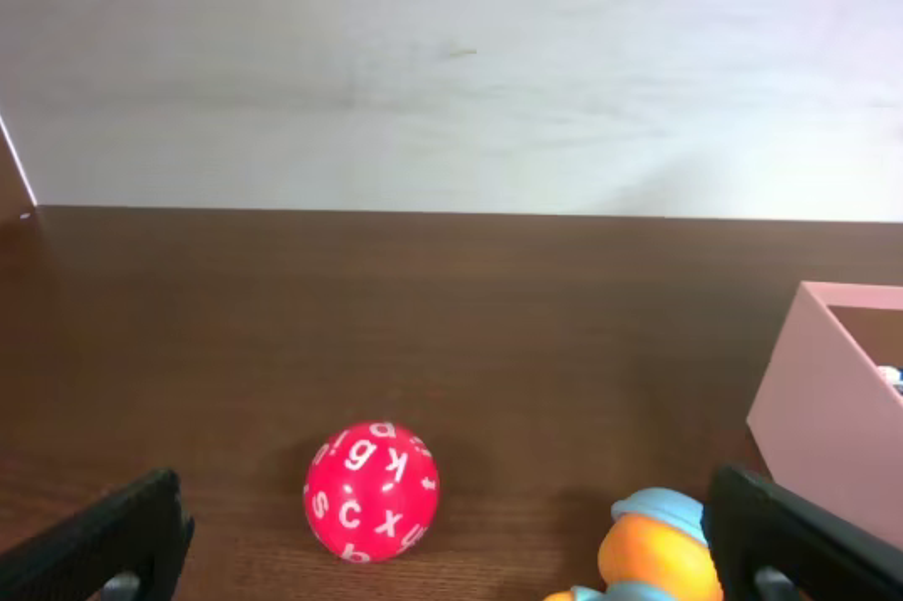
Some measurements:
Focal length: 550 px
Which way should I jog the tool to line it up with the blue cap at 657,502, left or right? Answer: Right.
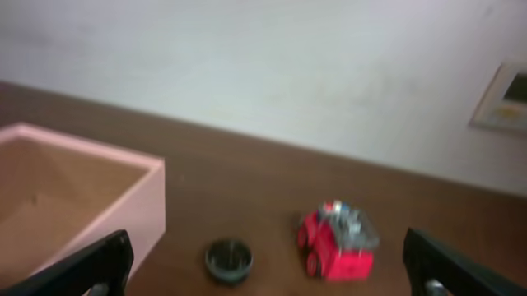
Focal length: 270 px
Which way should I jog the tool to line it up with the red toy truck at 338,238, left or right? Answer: Right.
